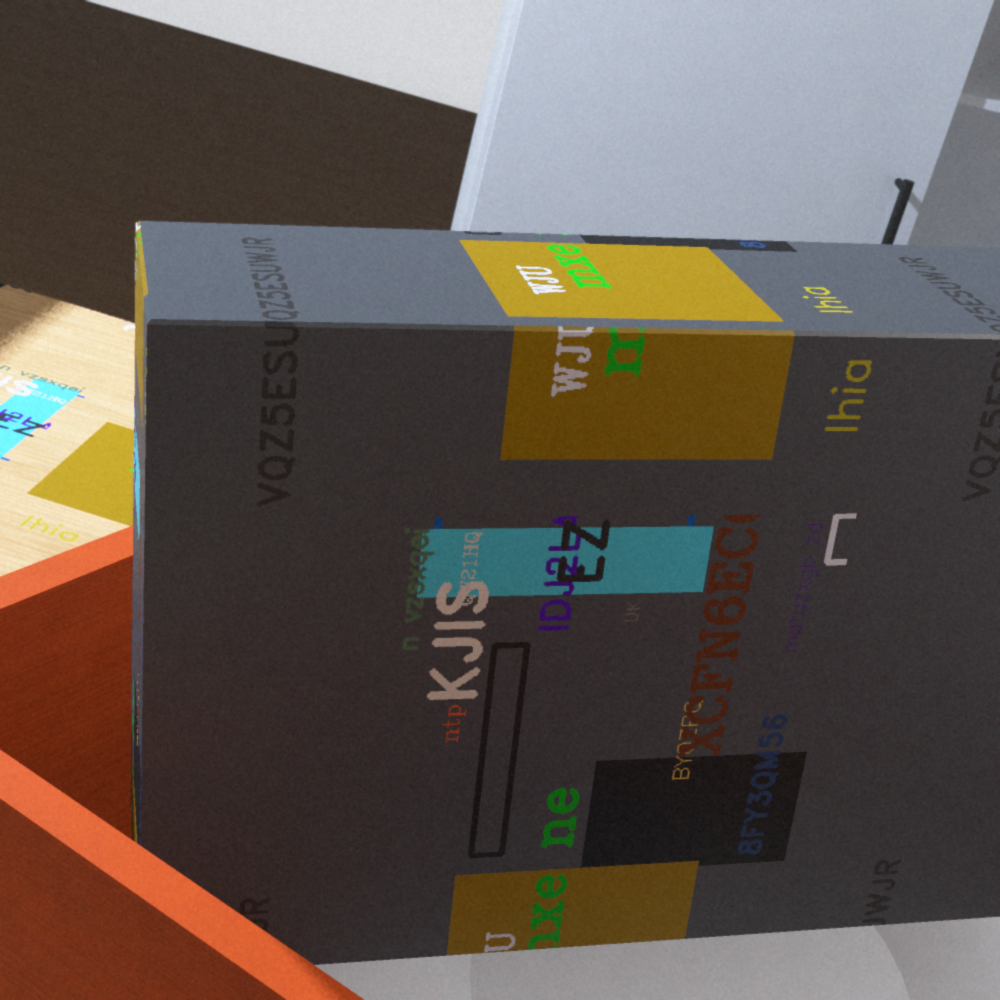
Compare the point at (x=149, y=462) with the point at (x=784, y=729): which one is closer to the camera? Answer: The point at (x=149, y=462).
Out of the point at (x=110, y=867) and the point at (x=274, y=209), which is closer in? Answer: The point at (x=110, y=867).
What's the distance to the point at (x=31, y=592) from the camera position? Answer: Around 0.416m.
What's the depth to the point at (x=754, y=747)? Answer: Around 0.390m.
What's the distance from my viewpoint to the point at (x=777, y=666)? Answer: Around 0.382m.
